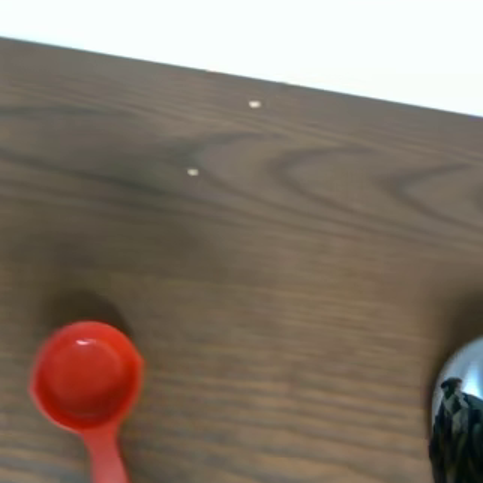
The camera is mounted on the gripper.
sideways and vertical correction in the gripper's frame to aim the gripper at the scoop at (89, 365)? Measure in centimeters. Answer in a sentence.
The alignment correction needed for the scoop at (89, 365) in gripper coordinates is 7.7 cm left and 13.5 cm down.

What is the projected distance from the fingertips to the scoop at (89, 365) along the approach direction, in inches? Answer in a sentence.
The axial distance from the jaws to the scoop at (89, 365) is 7.0 in.

